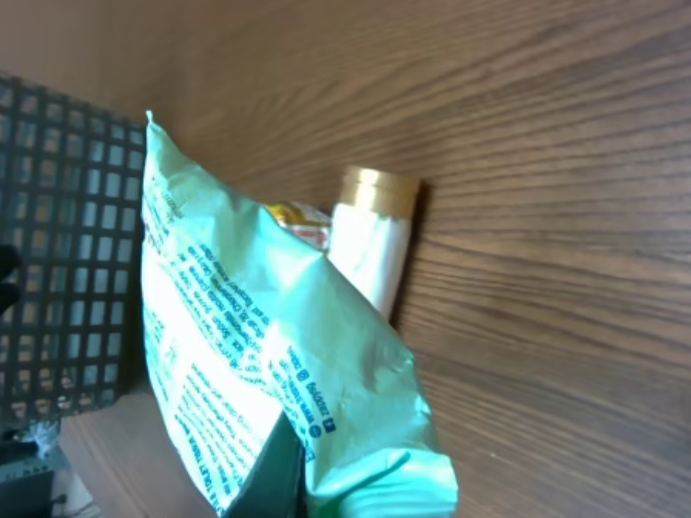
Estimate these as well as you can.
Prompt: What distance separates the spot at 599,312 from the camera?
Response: around 9.5in

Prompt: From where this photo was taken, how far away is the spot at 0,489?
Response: around 125.2in

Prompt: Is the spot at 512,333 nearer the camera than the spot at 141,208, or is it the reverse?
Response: the spot at 512,333

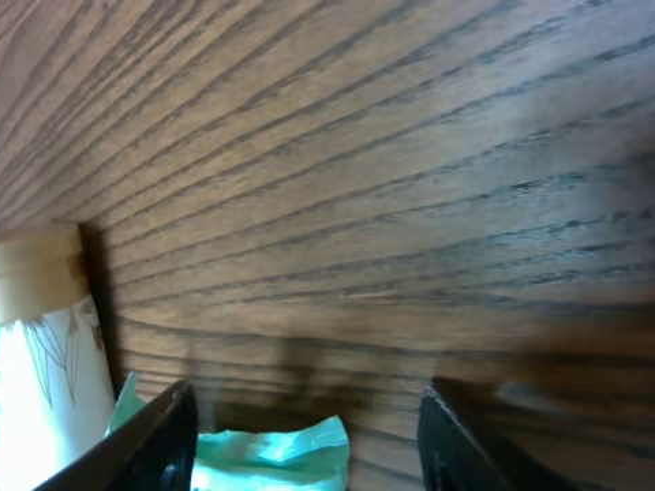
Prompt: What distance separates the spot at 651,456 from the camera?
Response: around 3.1in

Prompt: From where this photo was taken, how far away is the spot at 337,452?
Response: around 4.3in

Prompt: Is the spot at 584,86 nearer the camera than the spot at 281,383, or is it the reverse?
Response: the spot at 584,86

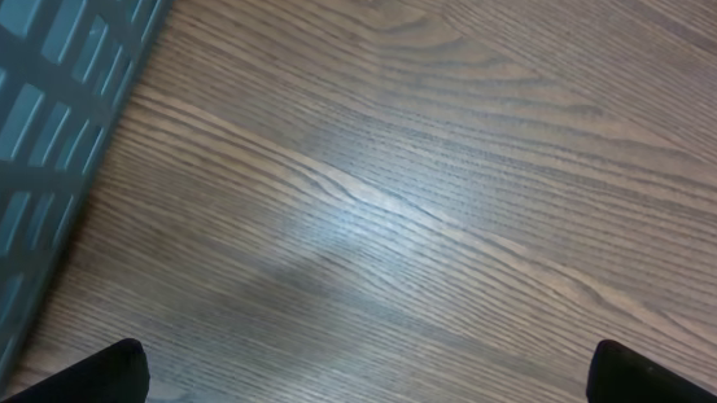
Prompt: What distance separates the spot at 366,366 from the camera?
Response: around 10.7in

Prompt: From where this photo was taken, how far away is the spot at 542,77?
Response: around 11.9in

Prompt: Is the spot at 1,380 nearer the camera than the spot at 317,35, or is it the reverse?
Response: the spot at 1,380

